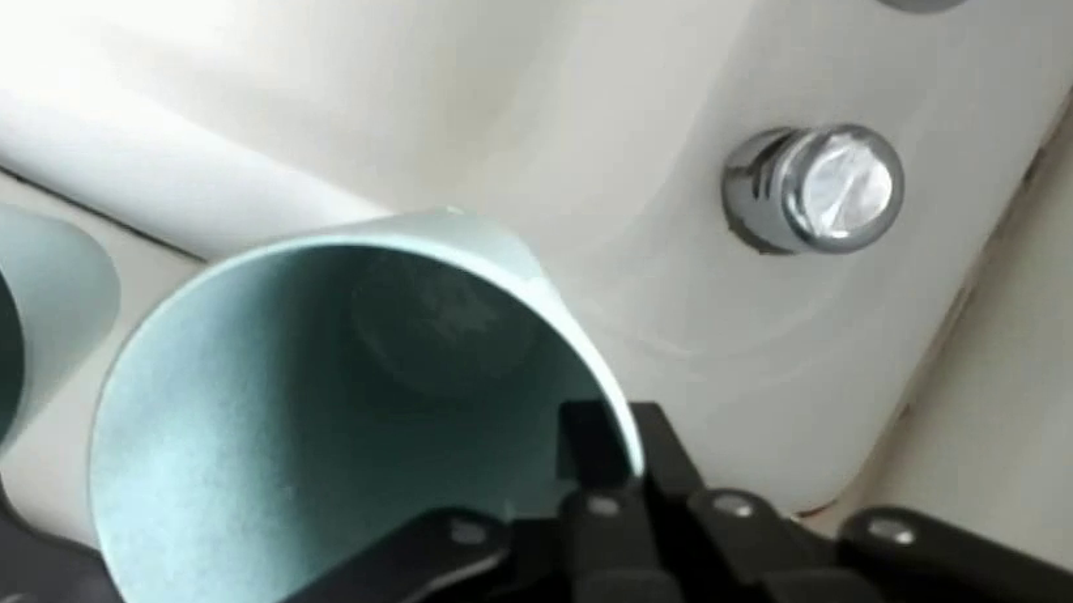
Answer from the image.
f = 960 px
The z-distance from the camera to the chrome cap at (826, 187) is 298 millimeters.
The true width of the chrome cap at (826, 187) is 39 millimeters.
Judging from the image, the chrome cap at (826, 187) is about 63 millimeters long.
